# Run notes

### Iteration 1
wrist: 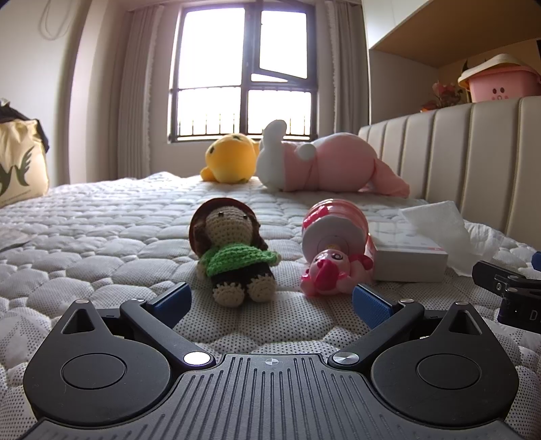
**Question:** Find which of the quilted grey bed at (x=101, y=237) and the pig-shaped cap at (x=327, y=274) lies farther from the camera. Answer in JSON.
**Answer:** {"value": "quilted grey bed"}

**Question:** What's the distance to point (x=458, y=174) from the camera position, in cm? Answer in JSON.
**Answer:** {"value_cm": 57.5}

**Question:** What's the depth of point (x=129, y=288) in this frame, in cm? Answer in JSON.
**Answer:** {"value_cm": 20.3}


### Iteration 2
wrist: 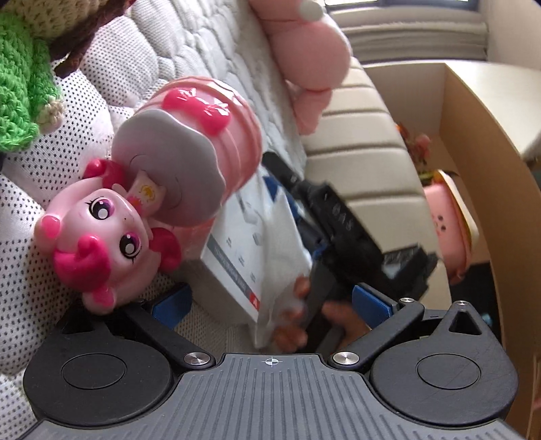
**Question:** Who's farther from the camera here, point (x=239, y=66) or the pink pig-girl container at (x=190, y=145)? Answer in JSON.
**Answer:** {"value": "point (x=239, y=66)"}

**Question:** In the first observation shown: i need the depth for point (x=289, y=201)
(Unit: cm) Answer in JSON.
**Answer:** {"value_cm": 65.1}

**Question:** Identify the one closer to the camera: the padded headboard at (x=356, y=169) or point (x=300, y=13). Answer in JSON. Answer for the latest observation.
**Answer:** {"value": "point (x=300, y=13)"}

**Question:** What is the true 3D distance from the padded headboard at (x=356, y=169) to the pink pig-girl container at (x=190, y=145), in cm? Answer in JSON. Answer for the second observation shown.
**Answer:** {"value_cm": 65.9}

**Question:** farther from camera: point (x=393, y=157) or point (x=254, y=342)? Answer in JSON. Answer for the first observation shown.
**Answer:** {"value": "point (x=393, y=157)"}

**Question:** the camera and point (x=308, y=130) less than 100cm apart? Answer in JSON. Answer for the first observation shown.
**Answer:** {"value": false}

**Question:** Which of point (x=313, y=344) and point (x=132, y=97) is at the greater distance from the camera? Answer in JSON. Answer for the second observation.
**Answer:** {"value": "point (x=313, y=344)"}

